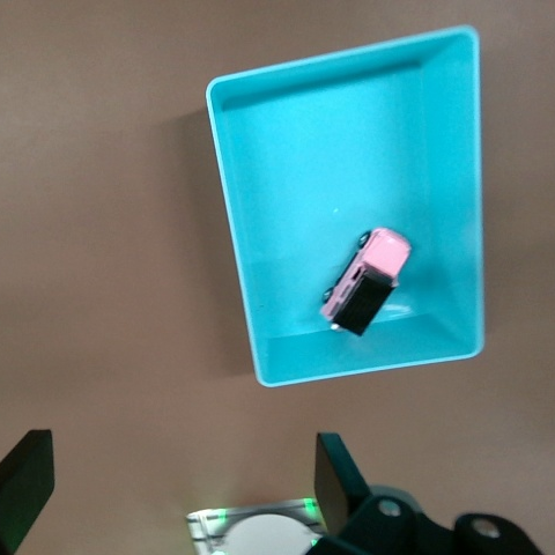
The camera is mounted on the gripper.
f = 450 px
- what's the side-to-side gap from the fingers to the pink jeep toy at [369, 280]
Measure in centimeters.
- 17.5 centimeters to the right.
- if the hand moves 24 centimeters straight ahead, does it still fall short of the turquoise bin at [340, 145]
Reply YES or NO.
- YES.
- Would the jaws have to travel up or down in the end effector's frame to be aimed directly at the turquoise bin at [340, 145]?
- Up.
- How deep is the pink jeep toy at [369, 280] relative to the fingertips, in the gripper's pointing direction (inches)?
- 12.5 inches.
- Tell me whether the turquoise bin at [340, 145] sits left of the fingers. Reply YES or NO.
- NO.
